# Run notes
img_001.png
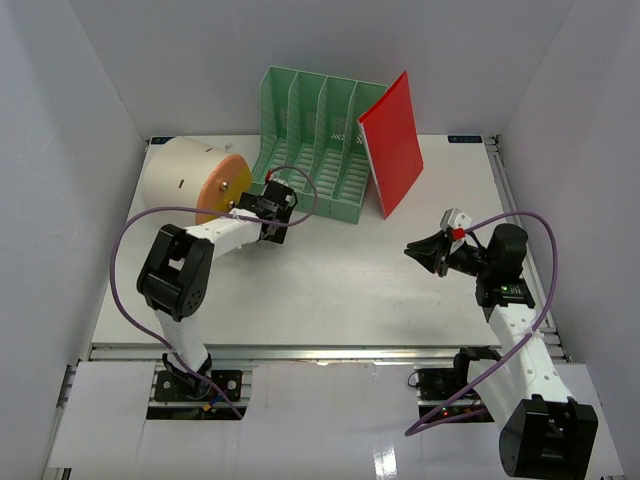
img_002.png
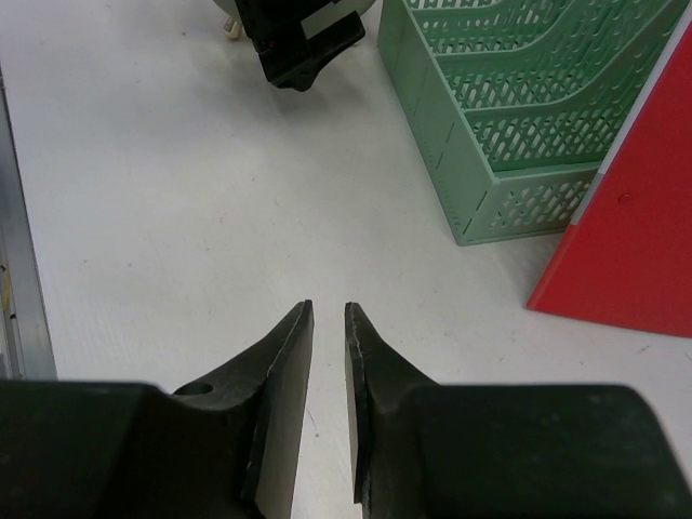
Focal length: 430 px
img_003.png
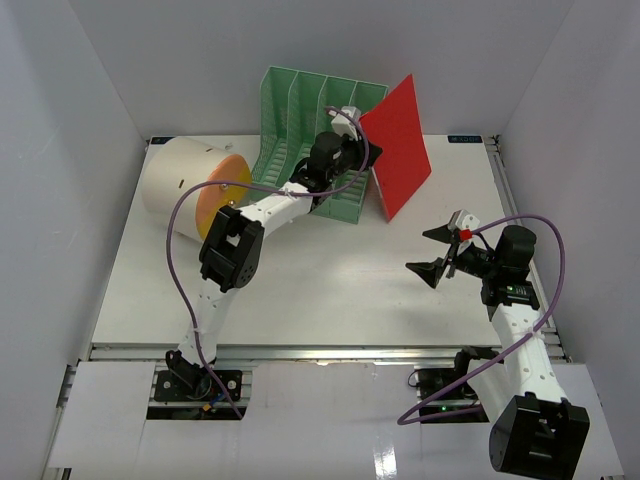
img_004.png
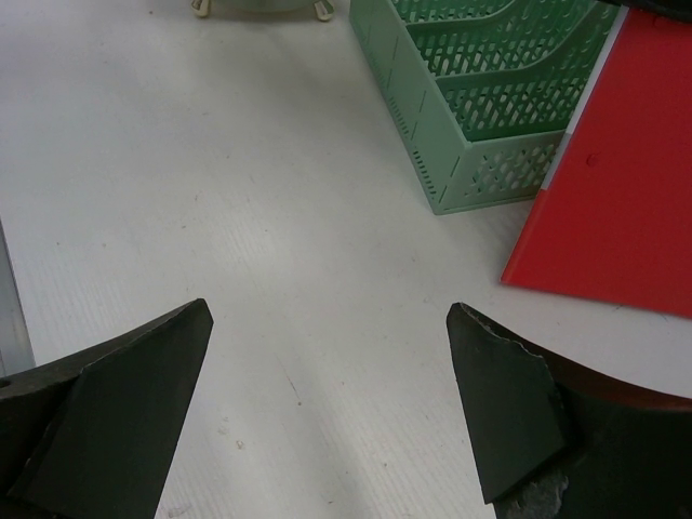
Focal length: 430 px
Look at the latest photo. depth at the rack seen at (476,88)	38.9 cm.
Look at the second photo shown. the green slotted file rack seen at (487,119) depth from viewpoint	38.5 cm.
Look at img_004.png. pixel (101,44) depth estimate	48.6 cm.
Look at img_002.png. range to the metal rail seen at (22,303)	33.8 cm.
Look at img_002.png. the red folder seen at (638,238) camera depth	30.7 cm.
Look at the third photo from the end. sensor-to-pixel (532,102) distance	47.8 cm.
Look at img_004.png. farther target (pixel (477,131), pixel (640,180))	Pixel (477,131).
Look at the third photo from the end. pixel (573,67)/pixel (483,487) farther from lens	Pixel (573,67).
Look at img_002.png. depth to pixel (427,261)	38.7 cm.
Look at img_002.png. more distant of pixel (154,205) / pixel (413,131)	Pixel (413,131).
